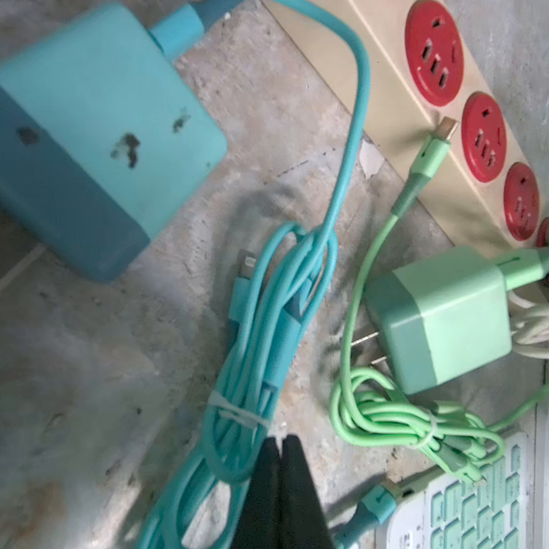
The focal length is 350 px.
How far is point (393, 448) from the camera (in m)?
0.167
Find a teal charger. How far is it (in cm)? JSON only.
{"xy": [82, 133], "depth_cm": 7.0}
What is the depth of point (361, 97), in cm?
10.9
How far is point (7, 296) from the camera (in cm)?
8.4
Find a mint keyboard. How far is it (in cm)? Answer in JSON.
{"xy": [464, 519], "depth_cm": 19.4}
